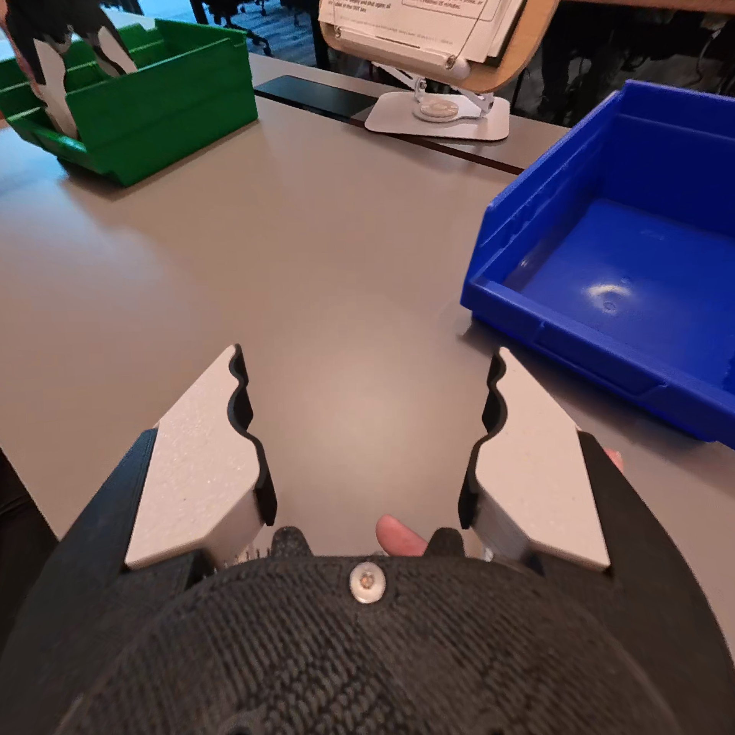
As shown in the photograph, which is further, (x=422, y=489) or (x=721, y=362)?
(x=721, y=362)

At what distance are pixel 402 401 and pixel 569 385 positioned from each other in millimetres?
133

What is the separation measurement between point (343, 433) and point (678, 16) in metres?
1.755

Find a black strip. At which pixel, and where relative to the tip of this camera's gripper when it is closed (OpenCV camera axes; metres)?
(314, 97), offset (-0.100, -0.492, 0.427)

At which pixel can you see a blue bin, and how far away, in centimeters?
[557,330], 21.2 centimeters

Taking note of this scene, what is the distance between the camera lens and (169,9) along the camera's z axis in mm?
3592

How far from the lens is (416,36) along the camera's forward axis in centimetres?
37.3

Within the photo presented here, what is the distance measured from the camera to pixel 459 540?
5.8 centimetres

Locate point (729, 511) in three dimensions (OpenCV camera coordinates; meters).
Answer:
(0.227, 0.090, 0.193)

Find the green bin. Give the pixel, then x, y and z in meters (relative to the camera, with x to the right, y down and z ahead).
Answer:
[167,107], at (-0.269, -0.349, 0.414)

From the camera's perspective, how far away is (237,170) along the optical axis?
442mm

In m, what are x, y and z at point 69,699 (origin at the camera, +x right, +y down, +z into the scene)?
(-0.040, 0.044, 0.041)

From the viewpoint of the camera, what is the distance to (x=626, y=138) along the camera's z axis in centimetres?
32.8

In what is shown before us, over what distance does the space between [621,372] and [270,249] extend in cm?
33.6

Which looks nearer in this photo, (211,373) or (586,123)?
(211,373)

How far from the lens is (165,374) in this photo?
25.9cm

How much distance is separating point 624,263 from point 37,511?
58.0cm

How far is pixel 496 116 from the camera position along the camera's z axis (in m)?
0.504

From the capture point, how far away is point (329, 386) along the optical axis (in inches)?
9.81

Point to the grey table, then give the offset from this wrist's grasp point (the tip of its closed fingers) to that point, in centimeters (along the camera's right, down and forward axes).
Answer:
(318, 238), offset (-5.6, -13.3, 20.0)

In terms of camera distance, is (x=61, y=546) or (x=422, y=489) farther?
(x=422, y=489)
